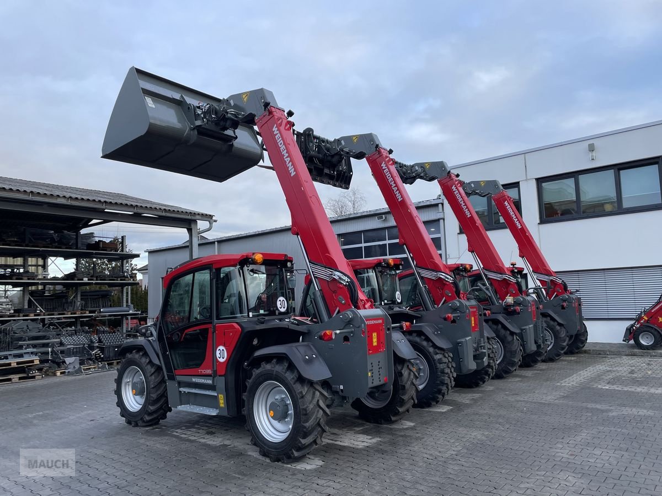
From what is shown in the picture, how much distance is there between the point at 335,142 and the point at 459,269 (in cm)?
443

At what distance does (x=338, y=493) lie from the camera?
438 cm

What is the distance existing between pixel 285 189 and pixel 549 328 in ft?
29.7

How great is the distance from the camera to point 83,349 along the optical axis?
13914 millimetres

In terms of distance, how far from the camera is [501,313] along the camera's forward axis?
35.1 feet

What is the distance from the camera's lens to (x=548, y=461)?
16.7 ft

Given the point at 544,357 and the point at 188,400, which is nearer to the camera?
the point at 188,400

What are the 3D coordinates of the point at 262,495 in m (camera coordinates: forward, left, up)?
(4.39, 0.61, -2.22)

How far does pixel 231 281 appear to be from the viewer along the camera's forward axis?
20.2ft

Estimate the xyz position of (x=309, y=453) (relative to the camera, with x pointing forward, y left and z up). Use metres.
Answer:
(5.49, 0.24, -2.30)

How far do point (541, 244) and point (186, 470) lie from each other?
13786mm

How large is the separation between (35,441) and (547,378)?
900cm

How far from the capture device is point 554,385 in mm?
9234

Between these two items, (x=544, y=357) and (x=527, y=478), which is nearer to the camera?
(x=527, y=478)

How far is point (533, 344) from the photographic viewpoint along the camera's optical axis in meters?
10.5

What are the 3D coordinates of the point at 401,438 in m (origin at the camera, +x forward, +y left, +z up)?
(6.05, -0.87, -2.35)

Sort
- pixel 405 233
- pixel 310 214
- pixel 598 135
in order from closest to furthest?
1. pixel 310 214
2. pixel 405 233
3. pixel 598 135

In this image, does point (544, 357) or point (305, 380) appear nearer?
point (305, 380)

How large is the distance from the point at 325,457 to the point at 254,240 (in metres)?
20.7

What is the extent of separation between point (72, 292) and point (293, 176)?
14.1 meters

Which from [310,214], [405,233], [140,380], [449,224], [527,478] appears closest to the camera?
[527,478]

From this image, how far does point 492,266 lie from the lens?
1146 centimetres

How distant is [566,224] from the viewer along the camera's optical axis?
607 inches
